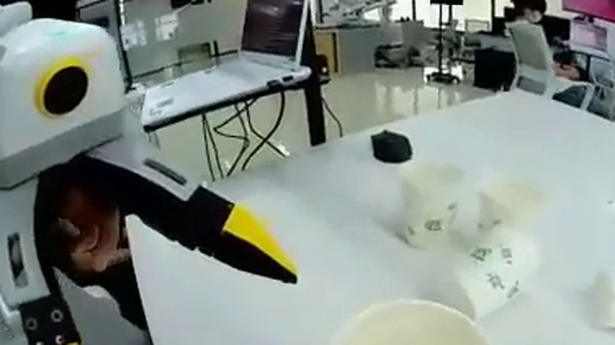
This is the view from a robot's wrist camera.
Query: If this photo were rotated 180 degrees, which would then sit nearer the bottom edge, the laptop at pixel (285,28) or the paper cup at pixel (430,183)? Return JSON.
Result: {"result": "the laptop"}
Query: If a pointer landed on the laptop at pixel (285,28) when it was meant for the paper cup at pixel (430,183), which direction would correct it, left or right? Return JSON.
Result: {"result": "right"}
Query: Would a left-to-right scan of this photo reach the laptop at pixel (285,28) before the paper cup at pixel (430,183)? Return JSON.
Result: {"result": "yes"}
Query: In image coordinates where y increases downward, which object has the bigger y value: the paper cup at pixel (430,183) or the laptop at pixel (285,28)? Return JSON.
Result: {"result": "the paper cup"}
